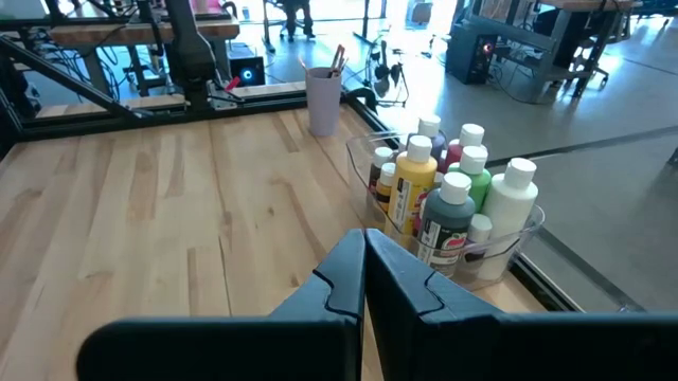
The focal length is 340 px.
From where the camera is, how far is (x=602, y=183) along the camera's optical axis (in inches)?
82.58

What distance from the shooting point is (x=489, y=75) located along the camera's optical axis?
3.49 metres

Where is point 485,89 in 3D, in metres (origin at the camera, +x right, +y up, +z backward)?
(1.440, 0.951, -3.318)

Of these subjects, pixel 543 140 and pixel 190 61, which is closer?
pixel 190 61

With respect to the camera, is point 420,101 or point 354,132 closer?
point 354,132

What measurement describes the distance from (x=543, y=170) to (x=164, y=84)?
291.1cm

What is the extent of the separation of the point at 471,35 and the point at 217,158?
325.1 centimetres

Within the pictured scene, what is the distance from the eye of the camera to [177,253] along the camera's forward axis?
1.526 ft

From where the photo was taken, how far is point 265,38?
412.5 centimetres

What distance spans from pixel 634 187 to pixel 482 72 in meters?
1.77

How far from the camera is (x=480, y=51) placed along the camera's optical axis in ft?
10.60

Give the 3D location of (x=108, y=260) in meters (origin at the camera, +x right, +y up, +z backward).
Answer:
(-0.302, -0.097, -0.451)

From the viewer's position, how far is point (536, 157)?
2324 mm

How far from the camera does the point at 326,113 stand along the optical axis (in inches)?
28.26

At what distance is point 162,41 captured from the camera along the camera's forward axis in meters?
1.53

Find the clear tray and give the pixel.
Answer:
(358, 159)

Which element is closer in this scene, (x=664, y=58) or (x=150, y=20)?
(x=150, y=20)

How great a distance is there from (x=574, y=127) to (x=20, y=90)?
324.2 centimetres
